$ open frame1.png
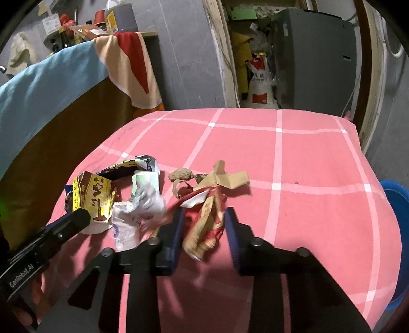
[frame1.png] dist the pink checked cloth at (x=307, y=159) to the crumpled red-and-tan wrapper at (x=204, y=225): 0.14 m.
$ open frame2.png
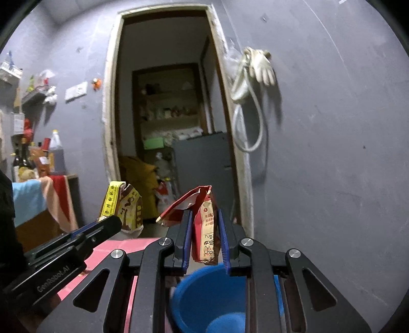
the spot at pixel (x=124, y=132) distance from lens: 1.83 m.
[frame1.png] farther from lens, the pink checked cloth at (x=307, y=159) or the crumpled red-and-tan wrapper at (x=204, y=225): The pink checked cloth.
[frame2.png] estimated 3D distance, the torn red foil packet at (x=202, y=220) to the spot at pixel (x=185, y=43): 2.11 m.
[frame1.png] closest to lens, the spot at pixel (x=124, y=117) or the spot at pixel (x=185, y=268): The spot at pixel (x=185, y=268).
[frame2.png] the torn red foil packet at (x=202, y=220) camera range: 0.10 m.
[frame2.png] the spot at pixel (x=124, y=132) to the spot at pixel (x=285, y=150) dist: 1.88 m.
